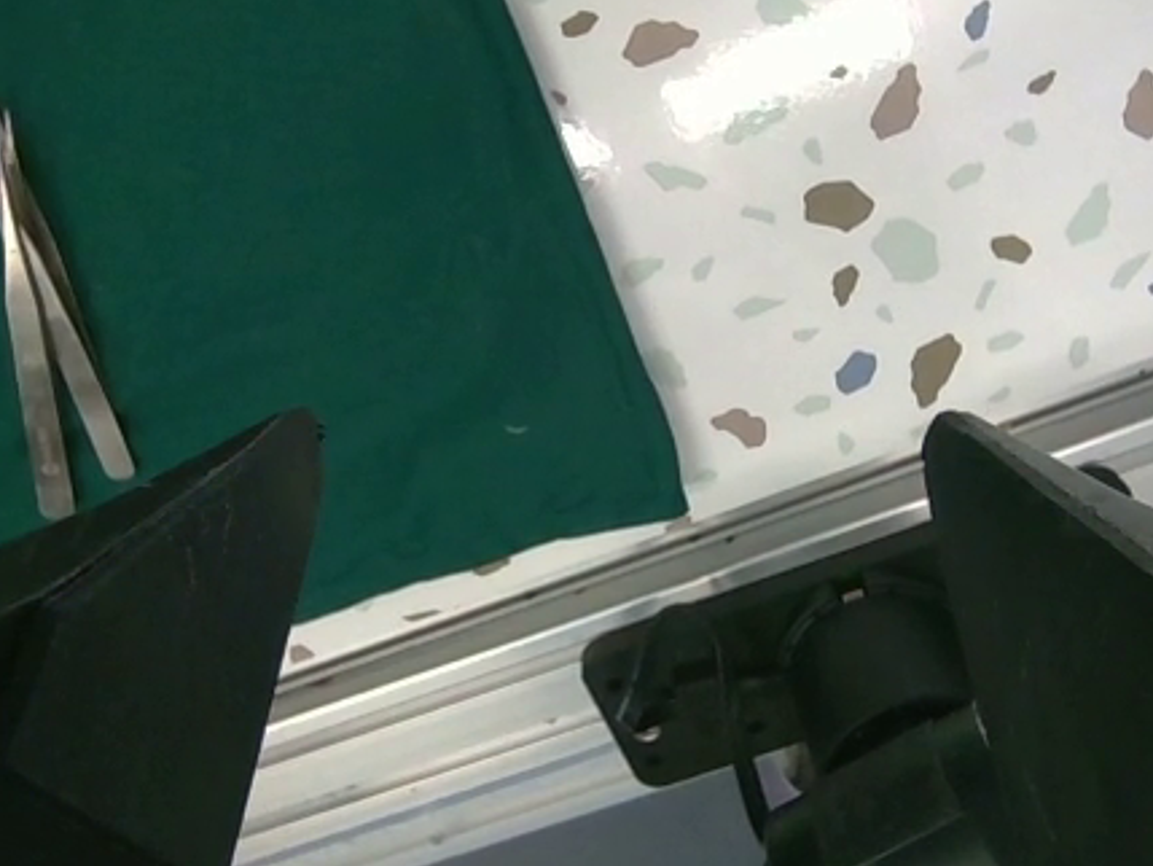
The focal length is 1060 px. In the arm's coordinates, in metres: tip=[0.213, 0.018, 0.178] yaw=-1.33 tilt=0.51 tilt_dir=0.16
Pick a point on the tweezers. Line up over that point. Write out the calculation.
Tweezers: at (33, 299)
Where the gripper would land: (602, 163)
Offset right in the image ≈ -0.166 m
Offset up in the image ≈ -0.036 m
Image right, in the arm's axes = (cos(yaw), sin(yaw)) = (cos(-1.33), sin(-1.33)) = (0.238, -0.971)
Image up, in the arm's axes = (-sin(yaw), cos(yaw)) = (0.971, 0.238)
Move = offset right × image right + offset up × image up = -0.166 × (0.238, -0.971) + (-0.036) × (0.971, 0.238) = (-0.074, 0.153) m
New position = tip + move = (0.213, 0.018) + (-0.074, 0.153) = (0.139, 0.171) m
Length of the move = √((-0.074)² + 0.153²) = 0.170 m
Already lined up (within 0.02 m)? 0.170 ≥ 0.02, so no
